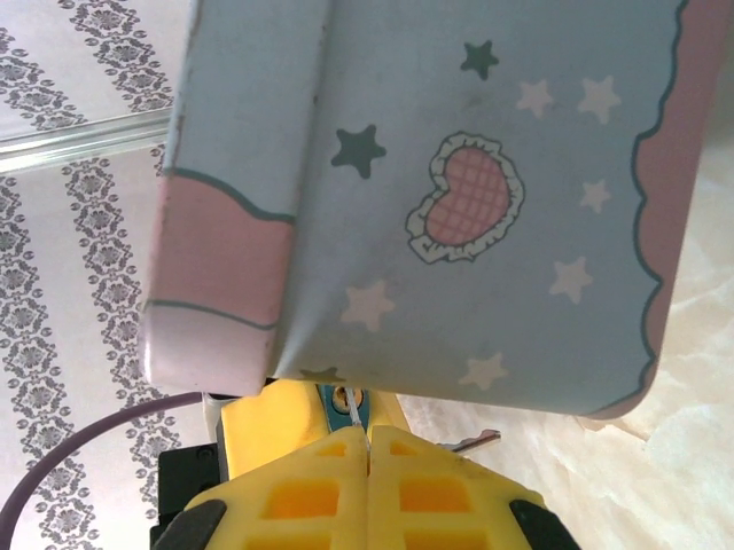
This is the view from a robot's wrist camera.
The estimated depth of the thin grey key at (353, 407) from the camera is eleven centimetres.
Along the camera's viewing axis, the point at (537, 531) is six centimetres out.
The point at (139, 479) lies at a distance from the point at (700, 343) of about seventy-four centimetres.
